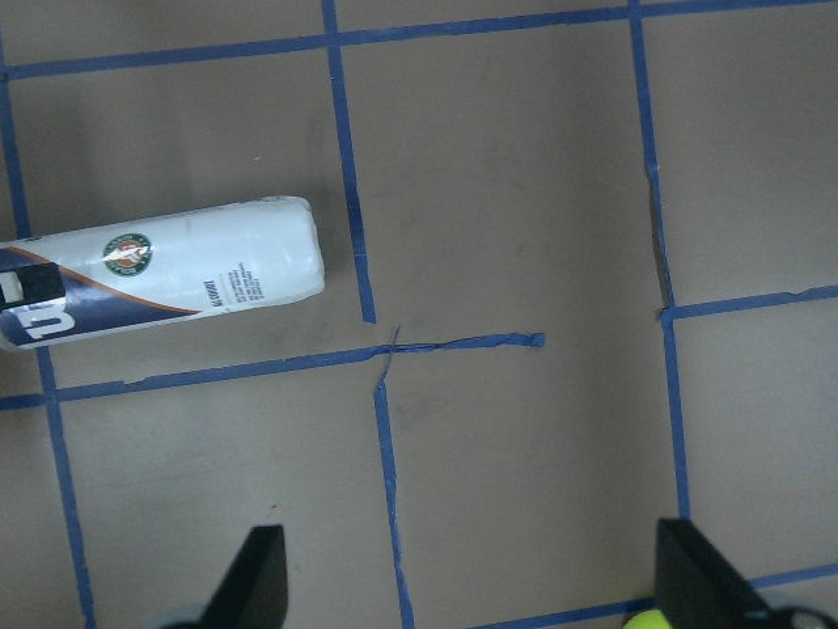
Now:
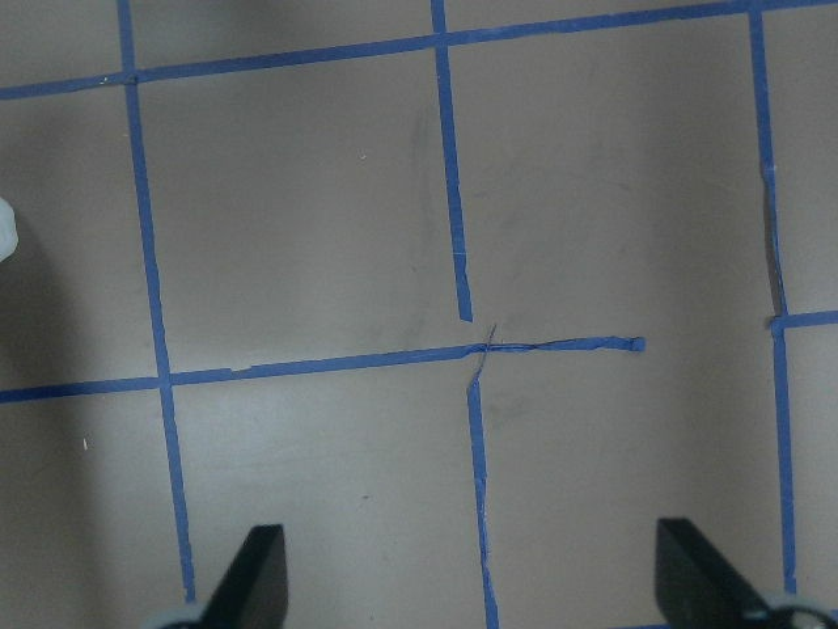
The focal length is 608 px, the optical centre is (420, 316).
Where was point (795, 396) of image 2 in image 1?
[684, 383]
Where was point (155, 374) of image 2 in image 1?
[39, 390]
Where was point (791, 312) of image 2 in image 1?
[678, 304]
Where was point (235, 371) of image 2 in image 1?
[128, 384]
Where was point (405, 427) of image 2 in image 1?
[311, 433]
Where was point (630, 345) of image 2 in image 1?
[530, 340]
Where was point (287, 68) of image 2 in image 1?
[173, 67]
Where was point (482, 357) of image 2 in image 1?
[387, 358]
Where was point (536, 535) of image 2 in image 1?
[446, 532]
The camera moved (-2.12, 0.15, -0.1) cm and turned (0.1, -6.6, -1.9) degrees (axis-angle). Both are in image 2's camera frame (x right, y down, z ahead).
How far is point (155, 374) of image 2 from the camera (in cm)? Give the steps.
Match in image 1: (39, 390)
Lens distortion: small
With the camera's turn undone = (39, 390) rotated by (-0.1, 6.6, 1.9) degrees = (128, 376)
Disparity in x = 128 - 155 = -27 px
Pixels from centre = 128 - 420 = -292 px
Depth = (focal length * move right - pixels from centre * move ahead) / disparity = (608 * (-2.12) - (-292) * (-0.1)) / (-27) = (-1288.96 - 29.2) / (-27) = -1318.16 / (-27) = 48.8 cm
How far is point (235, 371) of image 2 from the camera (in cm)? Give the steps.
Match in image 1: (128, 384)
Lens distortion: small
With the camera's turn undone = (128, 384) rotated by (-0.1, 6.6, 1.9) degrees = (208, 374)
Disparity in x = 208 - 235 = -27 px
Pixels from centre = 208 - 420 = -212 px
Depth = (focal length * move right - pixels from centre * move ahead) / disparity = (608 * (-2.12) - (-212) * (-0.1)) / (-27) = (-1288.96 - 21.2) / (-27) = -1310.16 / (-27) = 48.5 cm
